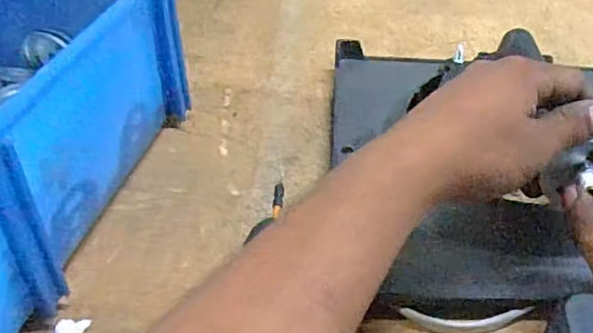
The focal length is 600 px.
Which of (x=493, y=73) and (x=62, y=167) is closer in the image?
(x=493, y=73)

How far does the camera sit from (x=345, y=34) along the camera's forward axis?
662 millimetres

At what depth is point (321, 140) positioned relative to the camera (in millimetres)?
514

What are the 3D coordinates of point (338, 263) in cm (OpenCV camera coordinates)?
(1.8, 4.0, 24.8)

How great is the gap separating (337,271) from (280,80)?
0.360 m

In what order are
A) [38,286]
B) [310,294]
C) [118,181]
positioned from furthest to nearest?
[118,181] > [38,286] > [310,294]

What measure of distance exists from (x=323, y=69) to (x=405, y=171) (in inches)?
13.86

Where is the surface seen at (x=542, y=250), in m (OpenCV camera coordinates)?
(0.163, 0.056, 0.378)

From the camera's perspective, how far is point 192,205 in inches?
17.73

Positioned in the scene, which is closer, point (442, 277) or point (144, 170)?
point (442, 277)

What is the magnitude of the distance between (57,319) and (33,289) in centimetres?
2.6

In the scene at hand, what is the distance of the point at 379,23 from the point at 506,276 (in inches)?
15.39

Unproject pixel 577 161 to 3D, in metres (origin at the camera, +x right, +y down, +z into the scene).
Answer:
(0.165, -0.003, 0.331)

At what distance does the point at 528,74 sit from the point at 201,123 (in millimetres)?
305

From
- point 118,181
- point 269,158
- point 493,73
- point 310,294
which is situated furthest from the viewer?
point 269,158

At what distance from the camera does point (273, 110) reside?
0.544 m

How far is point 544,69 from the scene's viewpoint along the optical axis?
30.3 centimetres

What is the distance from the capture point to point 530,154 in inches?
11.40

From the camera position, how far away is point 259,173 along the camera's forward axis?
479 mm

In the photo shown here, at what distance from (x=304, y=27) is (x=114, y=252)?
13.99 inches

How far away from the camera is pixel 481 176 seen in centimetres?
28.0

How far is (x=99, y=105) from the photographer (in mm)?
395

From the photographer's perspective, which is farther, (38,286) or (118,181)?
(118,181)
